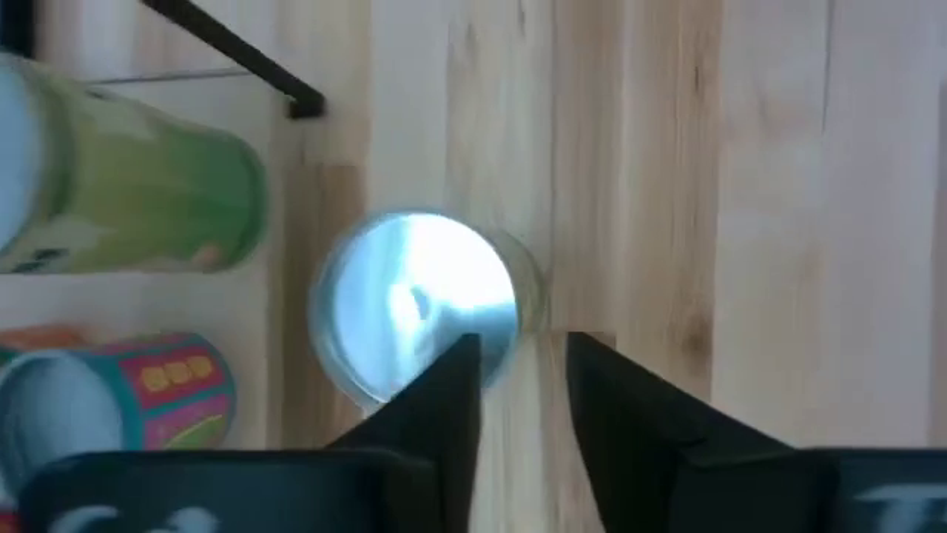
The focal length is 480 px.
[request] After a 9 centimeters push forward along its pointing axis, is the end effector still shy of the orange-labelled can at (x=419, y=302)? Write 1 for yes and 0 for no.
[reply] 0
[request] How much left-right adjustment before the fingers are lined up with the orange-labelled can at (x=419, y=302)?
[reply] 28 millimeters to the left
